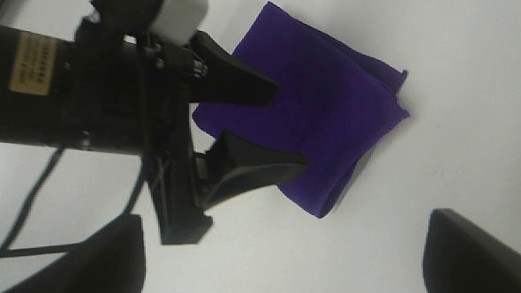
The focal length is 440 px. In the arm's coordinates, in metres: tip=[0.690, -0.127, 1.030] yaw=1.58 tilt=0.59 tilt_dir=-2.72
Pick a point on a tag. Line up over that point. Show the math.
Tag: at (33, 65)
Spot straight below the gripper: (355, 219)
Error right in the picture ≈ -0.132 m
Error up in the picture ≈ 0.076 m
Picture right, in the arm's axes = (cos(yaw), sin(yaw)) = (cos(1.58), sin(1.58)) = (-0.009, 1.000)
Picture up, in the arm's axes = (-sin(yaw), cos(yaw)) = (-1.000, -0.009)
Move = error right · picture right + error up · picture up = -0.132 · (-0.009, 1.000) + 0.076 · (-1.000, -0.009) = (-0.075, -0.133) m
Target = tip + move = (0.690, -0.127) + (-0.075, -0.133) = (0.615, -0.260) m
Distance to move = √((-0.075)² + (-0.133)²) = 0.153 m
Lined up before moving (within 0.02 m)? 0.153 ≥ 0.02, so no
